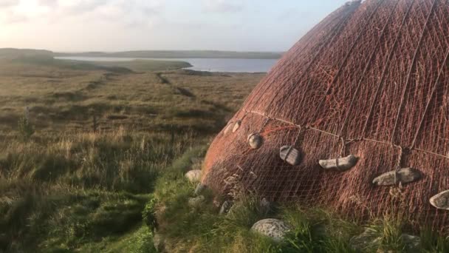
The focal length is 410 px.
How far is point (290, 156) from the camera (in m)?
6.180
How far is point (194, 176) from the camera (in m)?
8.230
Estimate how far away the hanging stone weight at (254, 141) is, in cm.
668.4
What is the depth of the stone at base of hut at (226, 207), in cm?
625.8
